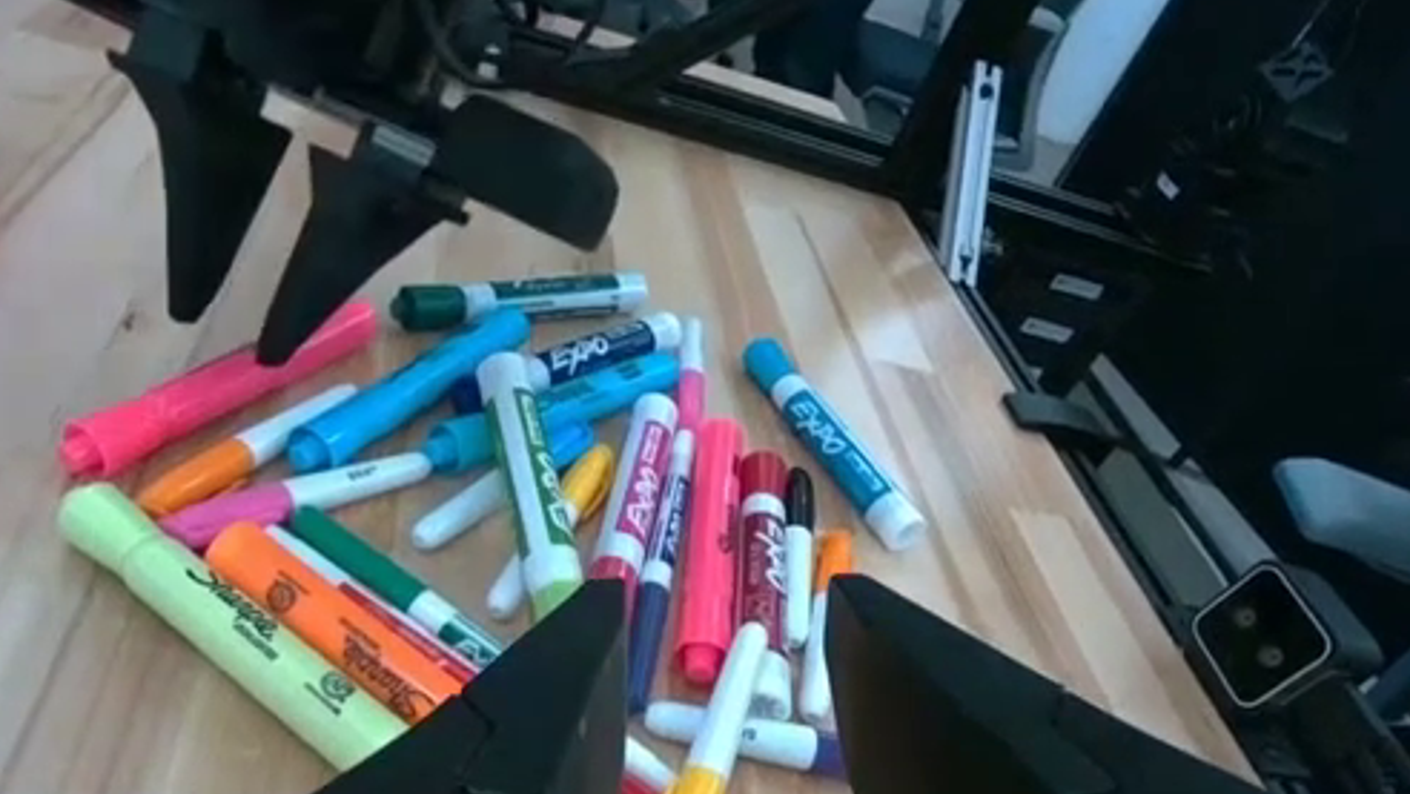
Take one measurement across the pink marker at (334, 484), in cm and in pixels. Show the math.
Real size ≈ 8.1 cm
Opposite edges: (171, 534), (426, 456)
Size in the image = √((426 - 171)² + (534 - 456)²) = 267 px
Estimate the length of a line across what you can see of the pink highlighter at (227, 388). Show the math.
Real size ≈ 11.9 cm
Opposite edges: (61, 460), (377, 324)
Size in the image = √((377 - 61)² + (460 - 324)²) = 344 px
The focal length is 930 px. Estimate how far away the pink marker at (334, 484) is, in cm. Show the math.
Distance = focal length × real size / size in the image = 930 × 8.1 / 267 = 28.2 cm
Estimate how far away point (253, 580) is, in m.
0.25
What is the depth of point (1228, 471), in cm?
232.1
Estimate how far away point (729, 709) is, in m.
0.26
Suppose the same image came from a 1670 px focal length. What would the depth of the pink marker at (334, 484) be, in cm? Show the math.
Distance = focal length × real size / size in the image = 1670 × 8.1 / 267 = 50.7 cm
